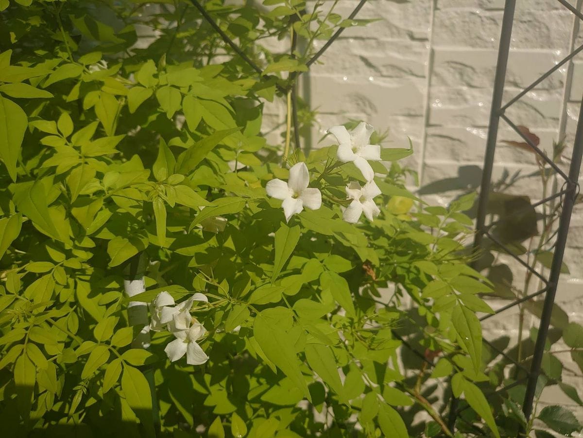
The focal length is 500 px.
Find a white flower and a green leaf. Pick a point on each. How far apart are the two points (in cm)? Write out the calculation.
White flower: at (295, 191), depth ~ 22.0 cm
Green leaf: at (280, 344), depth ~ 20.1 cm
Offset in the image plane ~ 6.3 cm
Depth offset = 22.0 - 20.1 = 1.9 cm
Total distance = sqrt(offset in the image plane**2 + depth offset**2) = sqrt(6.3**2 + 1.9**2) = 6.6 cm
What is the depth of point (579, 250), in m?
0.389
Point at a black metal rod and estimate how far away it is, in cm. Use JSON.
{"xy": [516, 257], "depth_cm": 32.2}
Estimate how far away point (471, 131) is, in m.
0.382
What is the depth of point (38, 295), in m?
0.235
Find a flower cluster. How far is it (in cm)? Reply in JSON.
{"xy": [353, 190], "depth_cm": 22.9}
